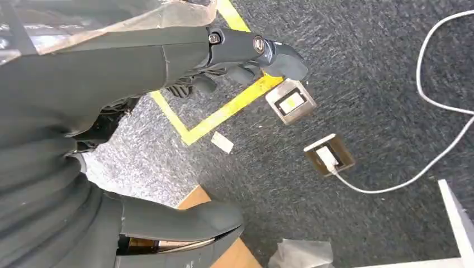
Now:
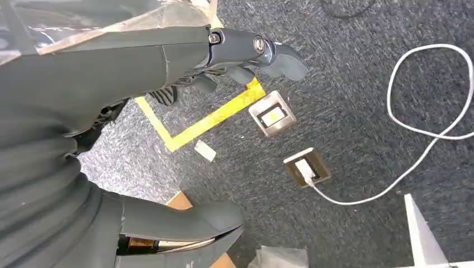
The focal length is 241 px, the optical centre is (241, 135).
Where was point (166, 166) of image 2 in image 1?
[183, 160]
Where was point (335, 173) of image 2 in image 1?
[360, 160]
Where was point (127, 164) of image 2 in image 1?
[145, 160]
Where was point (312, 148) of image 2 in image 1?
[334, 134]
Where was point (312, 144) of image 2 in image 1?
[334, 130]
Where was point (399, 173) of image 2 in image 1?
[432, 157]
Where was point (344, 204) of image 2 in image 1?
[371, 192]
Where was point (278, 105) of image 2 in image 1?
[296, 90]
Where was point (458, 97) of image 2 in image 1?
out of view
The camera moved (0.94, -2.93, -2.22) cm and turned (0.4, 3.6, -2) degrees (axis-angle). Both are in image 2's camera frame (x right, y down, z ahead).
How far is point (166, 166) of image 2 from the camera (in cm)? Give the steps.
In image 1: (183, 160)
Lens distortion: small
With the camera's turn undone = (183, 160) rotated by (-0.4, -3.6, 2) degrees = (166, 160)
Shift in y = 160 - 166 = -6 px, too small to triangulate
Estimated depth ≈ 103.4 cm
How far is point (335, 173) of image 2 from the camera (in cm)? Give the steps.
In image 1: (360, 160)
Lens distortion: small
With the camera's turn undone = (360, 160) rotated by (-0.4, -3.6, 2) degrees = (341, 165)
Shift in y = 165 - 173 = -8 px, too small to triangulate
Estimated depth ≈ 73.9 cm
